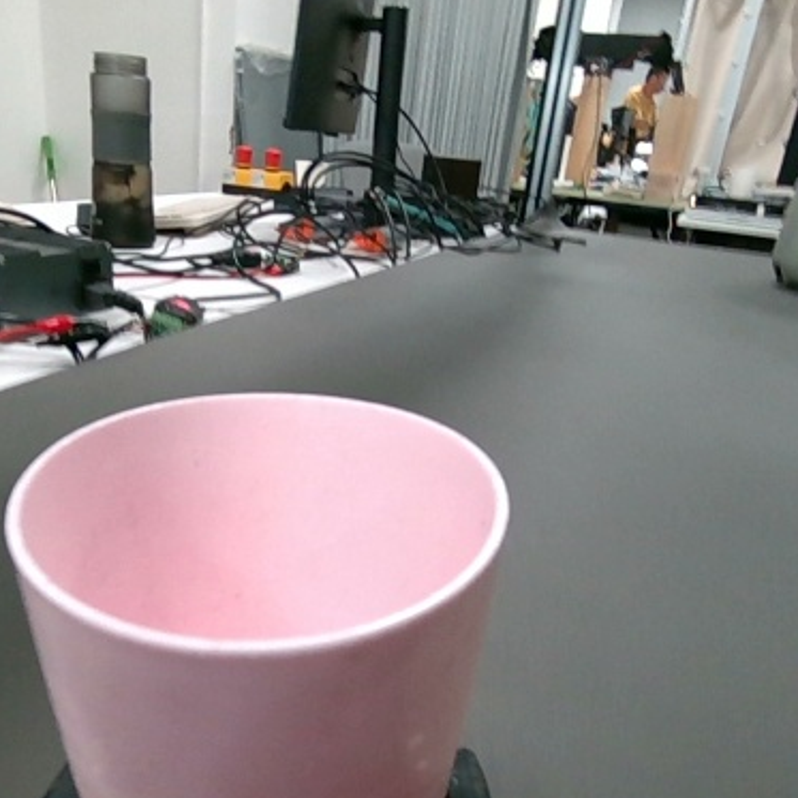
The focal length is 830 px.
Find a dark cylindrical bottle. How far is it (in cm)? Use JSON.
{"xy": [118, 86], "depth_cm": 94.2}
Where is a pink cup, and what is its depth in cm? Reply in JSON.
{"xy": [257, 570], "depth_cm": 15.8}
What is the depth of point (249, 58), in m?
2.546
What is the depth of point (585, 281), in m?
1.022
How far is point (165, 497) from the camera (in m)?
0.146
